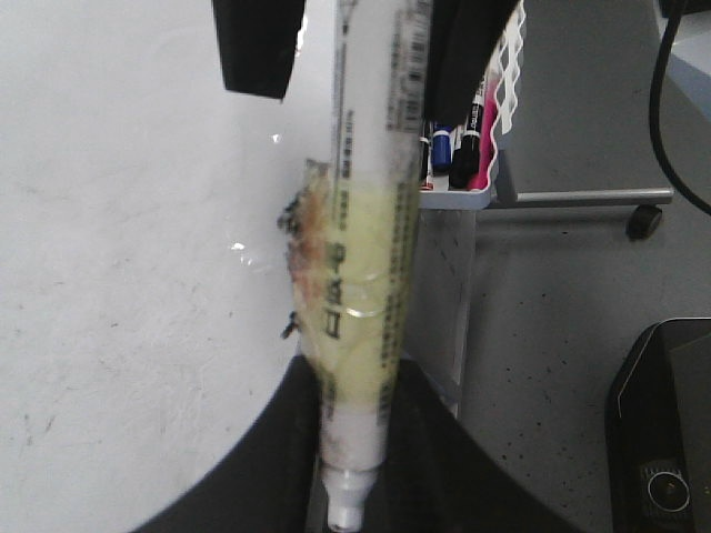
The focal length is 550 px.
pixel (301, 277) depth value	11.0 cm
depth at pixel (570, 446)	97.4 cm
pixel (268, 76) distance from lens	16.0 cm
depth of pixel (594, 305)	104.7 cm
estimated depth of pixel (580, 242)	108.3 cm
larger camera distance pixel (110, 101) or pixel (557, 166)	pixel (557, 166)
